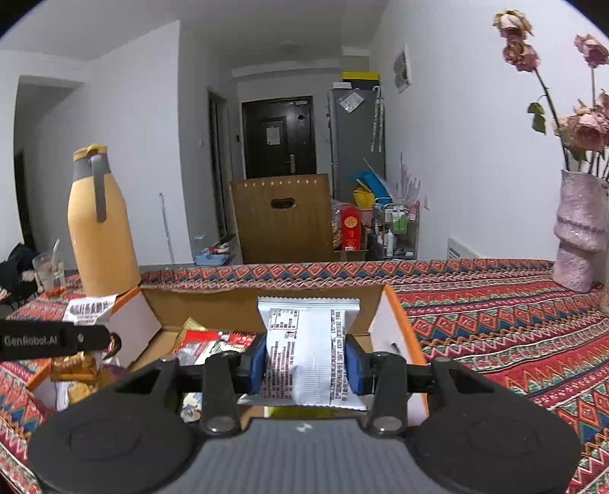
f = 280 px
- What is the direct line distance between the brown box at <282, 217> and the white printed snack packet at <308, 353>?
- 99.3 cm
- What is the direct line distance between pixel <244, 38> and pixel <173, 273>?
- 371.3 cm
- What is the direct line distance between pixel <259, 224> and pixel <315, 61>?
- 401.1 cm
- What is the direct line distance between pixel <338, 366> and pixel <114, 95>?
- 342.2 cm
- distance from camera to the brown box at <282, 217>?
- 108.2 cm
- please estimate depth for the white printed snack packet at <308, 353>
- 12.8 cm
